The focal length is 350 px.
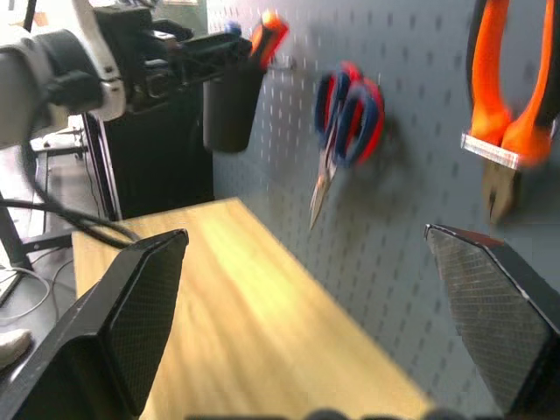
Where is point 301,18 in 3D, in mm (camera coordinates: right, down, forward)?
(28, -210, 375)

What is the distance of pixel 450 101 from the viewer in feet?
0.803

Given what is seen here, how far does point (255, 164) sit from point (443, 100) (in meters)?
0.378

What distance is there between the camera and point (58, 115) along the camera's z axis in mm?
224

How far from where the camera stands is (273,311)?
422 mm

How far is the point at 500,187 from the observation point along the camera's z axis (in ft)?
0.687

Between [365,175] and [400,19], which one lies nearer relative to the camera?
[400,19]

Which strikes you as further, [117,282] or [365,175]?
[365,175]

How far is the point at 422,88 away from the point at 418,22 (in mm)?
48

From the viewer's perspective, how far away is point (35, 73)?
0.209 m

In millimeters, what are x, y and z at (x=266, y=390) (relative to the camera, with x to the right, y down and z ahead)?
(-9, 179, 336)

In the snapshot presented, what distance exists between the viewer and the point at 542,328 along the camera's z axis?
0.060 m

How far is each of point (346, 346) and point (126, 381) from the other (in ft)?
1.142

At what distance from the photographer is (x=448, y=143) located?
0.251m

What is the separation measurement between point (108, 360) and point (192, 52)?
26.9 centimetres

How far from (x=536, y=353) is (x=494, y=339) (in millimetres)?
12

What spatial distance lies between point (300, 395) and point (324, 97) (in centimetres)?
29.2

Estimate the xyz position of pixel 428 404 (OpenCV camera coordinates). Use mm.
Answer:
(145, 186, 322)

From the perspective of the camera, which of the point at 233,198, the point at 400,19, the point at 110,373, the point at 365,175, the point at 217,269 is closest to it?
the point at 110,373

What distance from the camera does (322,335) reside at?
38.9cm

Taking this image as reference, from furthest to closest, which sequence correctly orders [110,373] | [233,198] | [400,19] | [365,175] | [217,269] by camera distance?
[233,198] → [217,269] → [365,175] → [400,19] → [110,373]

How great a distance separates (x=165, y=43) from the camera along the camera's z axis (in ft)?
0.855

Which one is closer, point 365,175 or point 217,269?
point 365,175
